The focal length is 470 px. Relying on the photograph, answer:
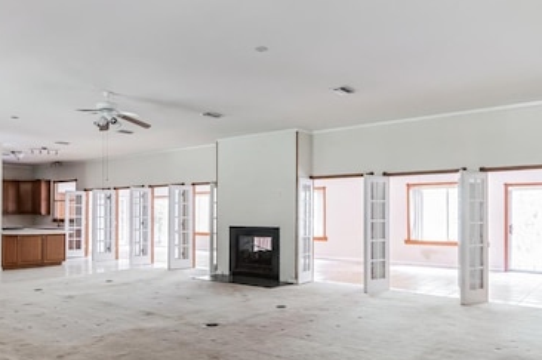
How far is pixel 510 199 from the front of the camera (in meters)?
12.0

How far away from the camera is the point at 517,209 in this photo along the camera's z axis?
12239 mm

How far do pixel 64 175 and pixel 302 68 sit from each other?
11.3 m

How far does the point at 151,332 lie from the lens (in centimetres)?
514

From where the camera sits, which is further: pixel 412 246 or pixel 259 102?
pixel 412 246

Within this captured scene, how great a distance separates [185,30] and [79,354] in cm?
318

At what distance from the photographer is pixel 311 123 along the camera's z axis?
8679mm

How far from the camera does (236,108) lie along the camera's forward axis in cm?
738

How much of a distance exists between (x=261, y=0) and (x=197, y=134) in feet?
19.9

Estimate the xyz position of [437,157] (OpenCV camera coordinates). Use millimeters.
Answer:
(2726, -337, 8075)

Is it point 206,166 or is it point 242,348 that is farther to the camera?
point 206,166

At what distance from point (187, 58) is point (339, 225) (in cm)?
933

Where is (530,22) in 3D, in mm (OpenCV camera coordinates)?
(2181, -1308, 4299)

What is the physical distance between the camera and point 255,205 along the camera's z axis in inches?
383

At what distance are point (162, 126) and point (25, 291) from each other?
3.77 metres

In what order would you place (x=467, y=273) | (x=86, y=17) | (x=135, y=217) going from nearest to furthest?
1. (x=86, y=17)
2. (x=467, y=273)
3. (x=135, y=217)

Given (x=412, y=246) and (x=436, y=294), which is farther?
(x=412, y=246)

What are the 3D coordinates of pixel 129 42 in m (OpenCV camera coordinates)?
(-1.36, -1.30, 4.50)

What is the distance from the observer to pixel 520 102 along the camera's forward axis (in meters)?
7.31

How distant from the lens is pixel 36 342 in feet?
15.1

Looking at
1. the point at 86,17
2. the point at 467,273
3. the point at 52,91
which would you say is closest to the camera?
the point at 86,17

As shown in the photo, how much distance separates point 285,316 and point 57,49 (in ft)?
13.7

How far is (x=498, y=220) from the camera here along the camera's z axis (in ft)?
39.0
